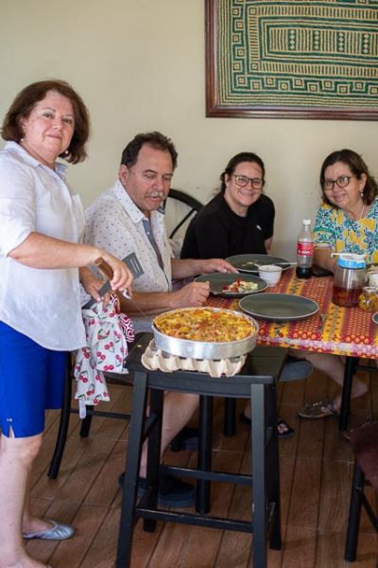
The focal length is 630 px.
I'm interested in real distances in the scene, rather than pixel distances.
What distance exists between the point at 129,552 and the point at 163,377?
1.80 ft

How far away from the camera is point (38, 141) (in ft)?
5.64

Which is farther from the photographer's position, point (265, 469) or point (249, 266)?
point (249, 266)

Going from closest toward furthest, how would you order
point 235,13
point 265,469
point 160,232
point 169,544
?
point 265,469, point 169,544, point 160,232, point 235,13

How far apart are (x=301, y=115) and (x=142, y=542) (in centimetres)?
230

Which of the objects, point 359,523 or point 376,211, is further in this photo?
point 376,211

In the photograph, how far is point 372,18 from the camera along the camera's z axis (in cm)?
318

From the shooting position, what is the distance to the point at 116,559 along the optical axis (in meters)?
1.83

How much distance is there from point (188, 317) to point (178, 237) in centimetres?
187

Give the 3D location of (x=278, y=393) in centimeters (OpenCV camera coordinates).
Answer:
(43, 53, 303)

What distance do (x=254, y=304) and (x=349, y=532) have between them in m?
0.75

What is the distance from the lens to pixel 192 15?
3.29 meters

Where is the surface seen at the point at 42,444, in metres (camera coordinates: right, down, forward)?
(-0.60, 0.66, 2.57)

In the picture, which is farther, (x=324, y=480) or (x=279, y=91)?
(x=279, y=91)

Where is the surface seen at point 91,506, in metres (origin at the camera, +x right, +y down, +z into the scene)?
(-0.34, 0.77, 2.18)

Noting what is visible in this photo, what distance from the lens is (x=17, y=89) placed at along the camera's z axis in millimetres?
3572

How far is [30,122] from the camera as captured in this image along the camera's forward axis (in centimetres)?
172

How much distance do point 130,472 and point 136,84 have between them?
236cm

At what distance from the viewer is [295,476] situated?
2.35 m

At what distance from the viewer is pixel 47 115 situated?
1.73 metres

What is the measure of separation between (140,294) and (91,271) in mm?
193

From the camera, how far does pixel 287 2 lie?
318 cm

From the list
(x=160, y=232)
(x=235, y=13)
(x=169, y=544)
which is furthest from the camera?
(x=235, y=13)
